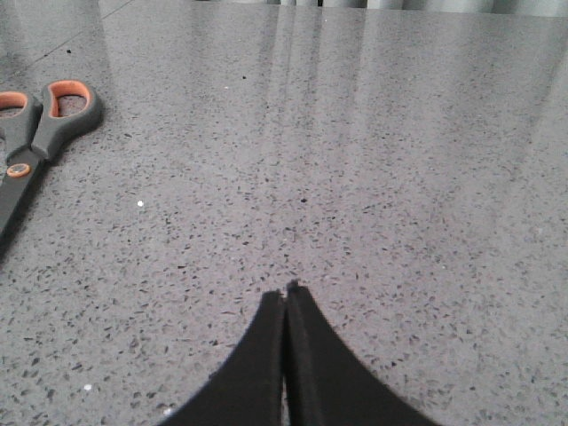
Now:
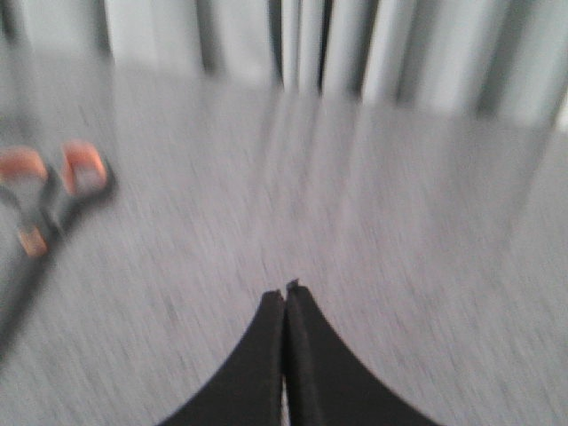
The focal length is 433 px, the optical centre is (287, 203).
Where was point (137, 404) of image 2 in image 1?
[138, 317]
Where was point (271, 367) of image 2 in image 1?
on the gripper
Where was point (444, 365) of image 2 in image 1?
[463, 260]
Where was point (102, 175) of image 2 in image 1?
[88, 100]
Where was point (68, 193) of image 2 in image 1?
[53, 120]
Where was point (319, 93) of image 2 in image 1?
[319, 5]
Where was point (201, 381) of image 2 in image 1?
[204, 291]
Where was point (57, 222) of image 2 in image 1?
[44, 151]
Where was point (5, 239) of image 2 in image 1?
out of view
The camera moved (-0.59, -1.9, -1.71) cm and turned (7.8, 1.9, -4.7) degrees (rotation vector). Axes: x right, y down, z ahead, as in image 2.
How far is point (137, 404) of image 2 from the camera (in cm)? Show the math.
Same point in image 1: (138, 317)
Lens distortion: small
With the camera's turn undone = (138, 317) rotated by (-7.8, -1.9, 4.7) degrees = (103, 370)
Parallax in x = 103 − 137 = -34 px
Pixels from centre = 103 − 287 = -184 px
Depth = (focal length × move right − pixels from centre × move ahead) ÷ parallax = (433 × (-0.59) − (-184) × (-1.71)) ÷ (-34) = (-255.47 − 314.64) ÷ (-34) = -570.11 ÷ (-34) = 16.8 cm
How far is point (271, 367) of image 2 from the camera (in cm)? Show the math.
Same point in image 1: it moves with the camera, so can't triangulate
Depth by eye ≈ 7.7 cm
